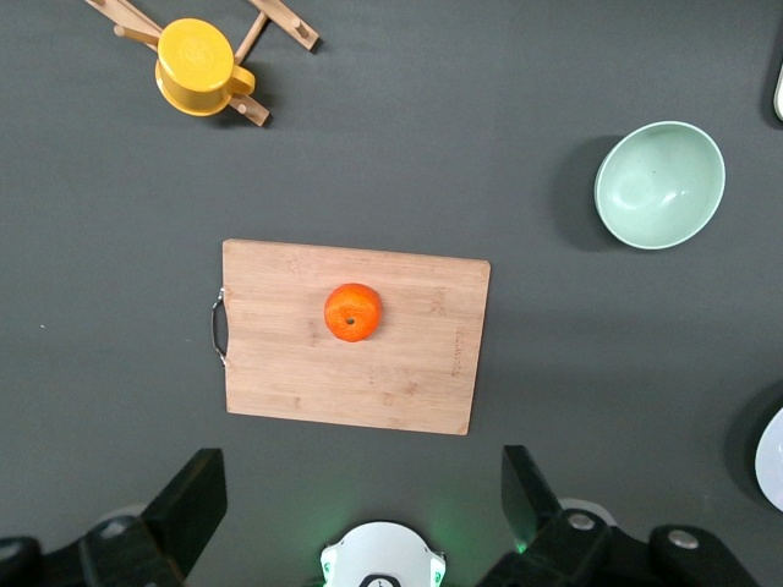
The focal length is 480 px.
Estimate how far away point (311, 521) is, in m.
0.704
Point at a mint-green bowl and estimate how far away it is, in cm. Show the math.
Position in the image: (662, 177)
Edges: (619, 143), (702, 226)
Apparent size = √((702 - 619)² + (226 - 143)²) = 117 px
Physical size ≈ 13.2 cm
Depth = focal length · physical size / apparent size = 480 · 13.2 / 117 = 54.2 cm
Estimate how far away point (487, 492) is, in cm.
67.7
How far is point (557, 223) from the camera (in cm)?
57.4
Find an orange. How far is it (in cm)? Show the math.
Position in the image: (351, 308)
Edges: (331, 332), (374, 290)
Apparent size = √((374 - 331)² + (332 - 290)²) = 60 px
Physical size ≈ 7.2 cm
Depth = focal length · physical size / apparent size = 480 · 7.2 / 60 = 57.6 cm
